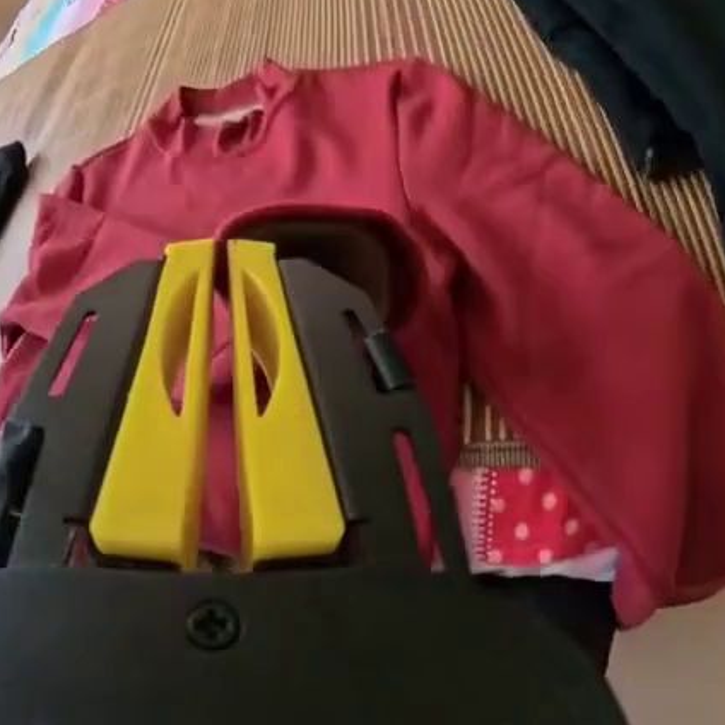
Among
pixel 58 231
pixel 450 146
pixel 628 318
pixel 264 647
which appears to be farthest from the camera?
pixel 58 231

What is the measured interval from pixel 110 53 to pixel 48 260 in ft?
1.713

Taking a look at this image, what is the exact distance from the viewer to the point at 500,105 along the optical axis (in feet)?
1.240

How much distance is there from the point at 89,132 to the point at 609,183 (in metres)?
0.707

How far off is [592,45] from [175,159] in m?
0.444

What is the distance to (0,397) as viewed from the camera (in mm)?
421

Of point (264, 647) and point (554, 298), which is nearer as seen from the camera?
point (264, 647)

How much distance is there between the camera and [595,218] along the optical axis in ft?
0.982

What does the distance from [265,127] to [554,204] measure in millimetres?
298

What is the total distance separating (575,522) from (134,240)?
456 mm

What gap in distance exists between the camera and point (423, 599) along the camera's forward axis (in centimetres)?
5.9

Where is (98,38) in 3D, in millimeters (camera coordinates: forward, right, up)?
(721, -519, 667)

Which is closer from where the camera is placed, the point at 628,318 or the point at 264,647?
the point at 264,647

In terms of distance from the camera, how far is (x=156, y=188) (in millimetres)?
472

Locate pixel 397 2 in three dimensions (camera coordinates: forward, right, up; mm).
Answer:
(459, 68, 404)

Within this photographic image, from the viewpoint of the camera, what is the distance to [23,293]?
1.501ft

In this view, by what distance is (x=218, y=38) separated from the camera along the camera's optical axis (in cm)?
56.1

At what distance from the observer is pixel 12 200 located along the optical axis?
61.9cm

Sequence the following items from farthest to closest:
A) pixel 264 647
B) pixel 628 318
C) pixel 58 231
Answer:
1. pixel 58 231
2. pixel 628 318
3. pixel 264 647

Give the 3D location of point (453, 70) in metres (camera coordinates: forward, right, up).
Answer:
(0.406, 0.103, 0.266)

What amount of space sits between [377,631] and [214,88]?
63.4 centimetres

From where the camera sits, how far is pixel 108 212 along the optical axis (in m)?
0.482

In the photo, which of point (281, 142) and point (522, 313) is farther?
point (281, 142)
